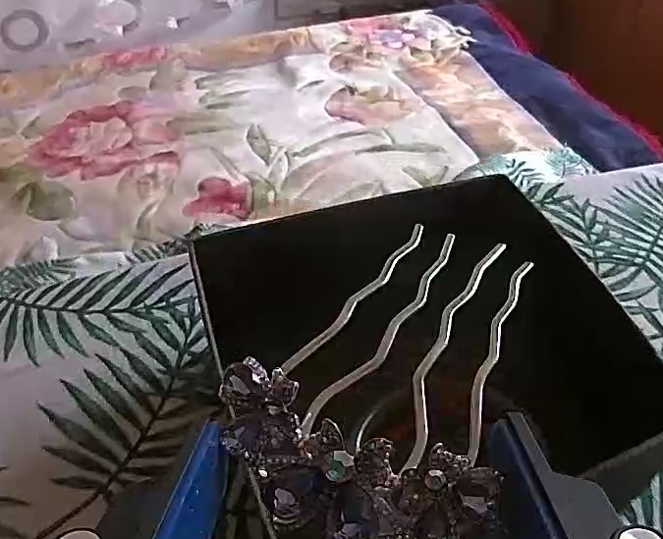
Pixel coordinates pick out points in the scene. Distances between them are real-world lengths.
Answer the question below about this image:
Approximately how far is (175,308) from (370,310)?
0.290 feet

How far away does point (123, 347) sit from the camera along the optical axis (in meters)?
0.246

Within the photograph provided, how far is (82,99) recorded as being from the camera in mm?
1060

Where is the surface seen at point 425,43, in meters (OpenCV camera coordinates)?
(0.196, -0.479, 1.208)

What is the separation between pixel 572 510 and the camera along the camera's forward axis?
8.3cm

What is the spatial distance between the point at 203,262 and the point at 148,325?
0.065 m

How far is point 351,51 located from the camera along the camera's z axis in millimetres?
1182

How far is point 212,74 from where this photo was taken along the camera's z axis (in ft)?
3.694

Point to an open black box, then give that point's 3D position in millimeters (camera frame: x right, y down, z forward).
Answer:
(637, 462), at (85, 54, 147)

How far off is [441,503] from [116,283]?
0.210 m

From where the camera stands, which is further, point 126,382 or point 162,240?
point 162,240

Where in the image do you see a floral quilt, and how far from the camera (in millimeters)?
(166, 138), 934 millimeters

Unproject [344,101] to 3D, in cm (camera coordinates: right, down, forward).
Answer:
(2.1, -29.0, 101.8)

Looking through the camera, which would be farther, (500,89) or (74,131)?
(500,89)

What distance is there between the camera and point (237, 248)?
210mm

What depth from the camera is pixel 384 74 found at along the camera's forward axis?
110.5 centimetres

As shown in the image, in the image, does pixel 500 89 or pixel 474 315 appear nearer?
pixel 474 315

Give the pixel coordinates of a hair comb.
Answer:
(362, 472)

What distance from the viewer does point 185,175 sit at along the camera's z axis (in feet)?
2.764

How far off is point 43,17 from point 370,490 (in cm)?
195.6
